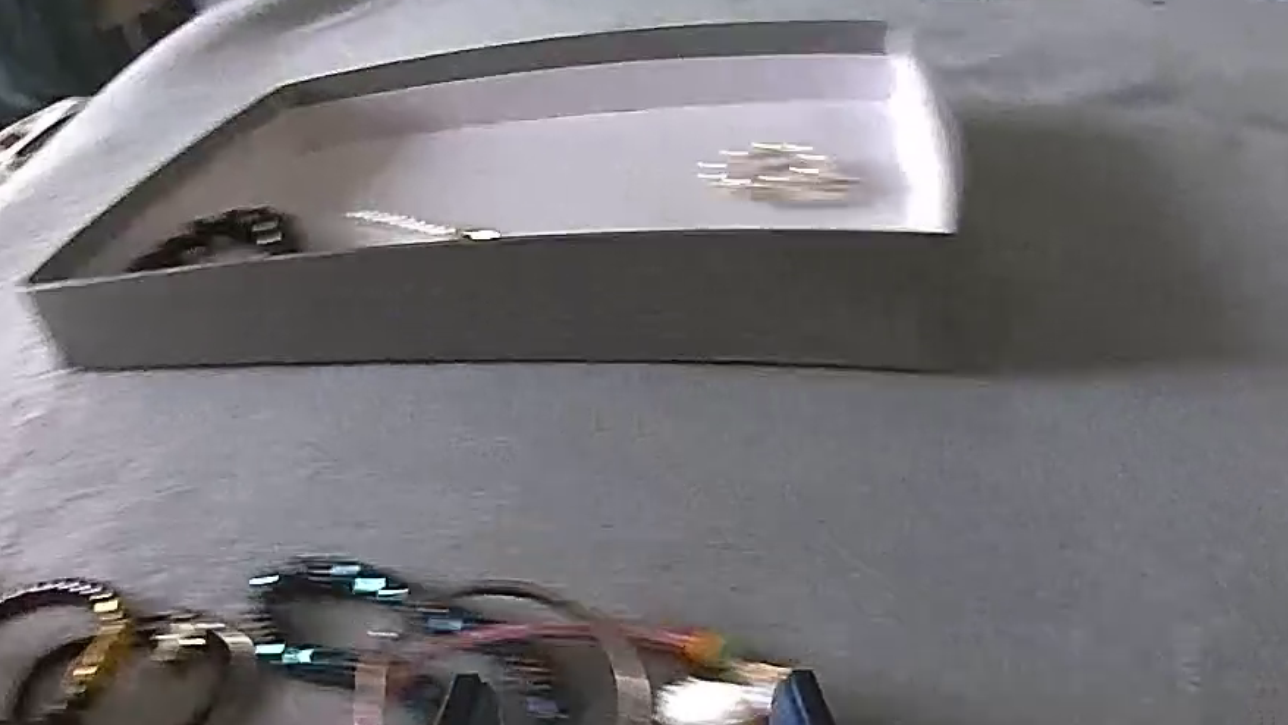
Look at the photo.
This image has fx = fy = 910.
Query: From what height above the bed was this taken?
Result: The camera is at 5.0 in.
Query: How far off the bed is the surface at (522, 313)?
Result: It's 0.6 in up.
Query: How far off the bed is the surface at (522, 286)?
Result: It's 1.0 in up.
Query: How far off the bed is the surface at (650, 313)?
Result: Its height is 0.6 in.
